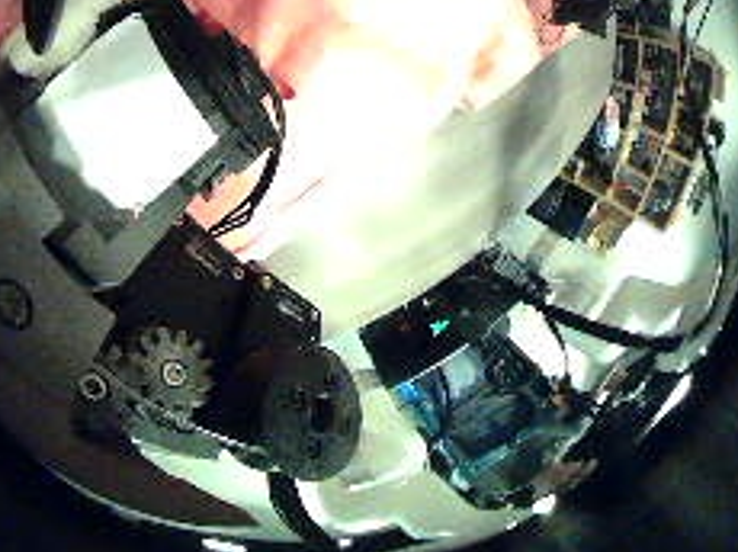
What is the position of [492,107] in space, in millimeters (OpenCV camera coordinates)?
(136, -150, 197)

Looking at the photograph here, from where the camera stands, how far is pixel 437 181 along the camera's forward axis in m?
0.231

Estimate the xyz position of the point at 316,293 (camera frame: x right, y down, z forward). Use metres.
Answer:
(-0.055, 0.021, 0.276)

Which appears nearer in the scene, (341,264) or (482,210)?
(341,264)

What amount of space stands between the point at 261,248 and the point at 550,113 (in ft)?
1.375

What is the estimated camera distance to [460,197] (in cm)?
27.2

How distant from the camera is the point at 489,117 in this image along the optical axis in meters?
0.204

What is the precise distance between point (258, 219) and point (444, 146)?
0.567 feet

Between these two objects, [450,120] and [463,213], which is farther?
[463,213]

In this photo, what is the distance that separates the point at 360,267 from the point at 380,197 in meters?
0.090

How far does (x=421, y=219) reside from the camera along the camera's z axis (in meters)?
0.263

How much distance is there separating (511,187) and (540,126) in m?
0.099

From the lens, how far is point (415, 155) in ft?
0.628

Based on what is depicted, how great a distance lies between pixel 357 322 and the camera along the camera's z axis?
14.92 inches

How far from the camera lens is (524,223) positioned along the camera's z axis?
51.1 centimetres

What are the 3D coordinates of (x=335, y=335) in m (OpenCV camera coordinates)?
(-0.045, 0.088, 0.382)

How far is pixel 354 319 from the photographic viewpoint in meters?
0.366

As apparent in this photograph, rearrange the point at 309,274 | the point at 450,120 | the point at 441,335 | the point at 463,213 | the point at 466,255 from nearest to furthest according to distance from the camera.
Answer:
the point at 450,120 → the point at 309,274 → the point at 463,213 → the point at 466,255 → the point at 441,335

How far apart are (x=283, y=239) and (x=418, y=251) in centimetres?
17.3

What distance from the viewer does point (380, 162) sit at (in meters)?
0.173

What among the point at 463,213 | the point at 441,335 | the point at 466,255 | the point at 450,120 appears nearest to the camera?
the point at 450,120

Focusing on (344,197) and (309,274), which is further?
(309,274)

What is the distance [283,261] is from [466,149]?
0.677ft
